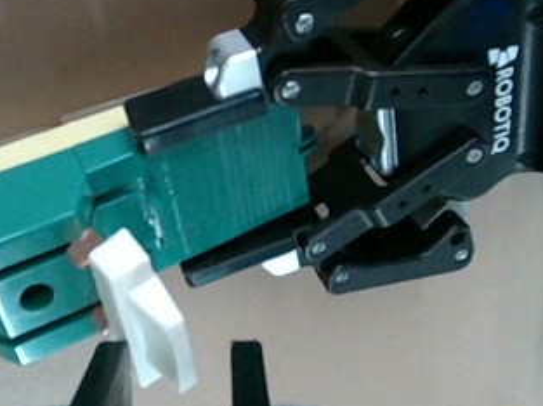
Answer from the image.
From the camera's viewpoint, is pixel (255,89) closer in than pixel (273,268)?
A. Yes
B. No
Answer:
A
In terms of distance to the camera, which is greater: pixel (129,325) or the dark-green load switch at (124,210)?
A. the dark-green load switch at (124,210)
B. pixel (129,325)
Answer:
A
